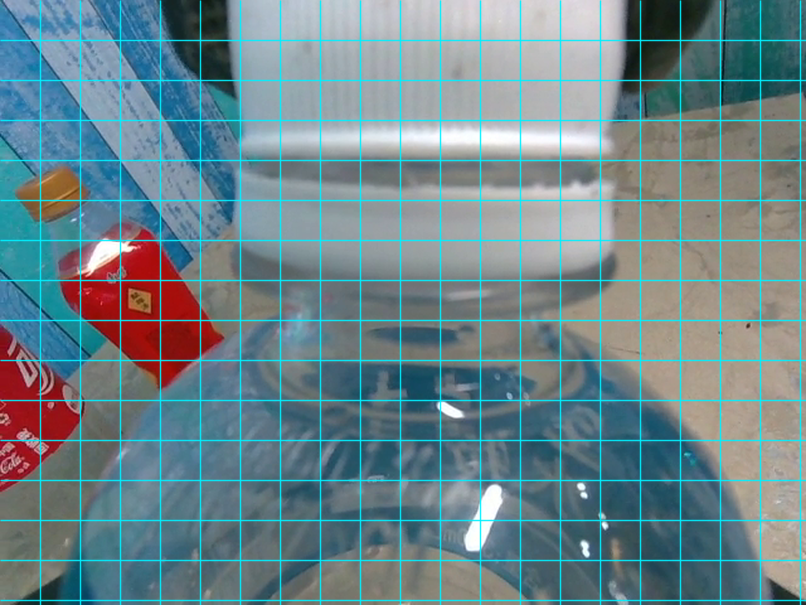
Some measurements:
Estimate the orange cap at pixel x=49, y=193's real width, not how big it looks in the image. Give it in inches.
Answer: 1.1
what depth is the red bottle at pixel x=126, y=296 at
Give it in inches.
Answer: 10.8
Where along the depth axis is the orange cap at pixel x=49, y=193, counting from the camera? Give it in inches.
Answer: 10.0
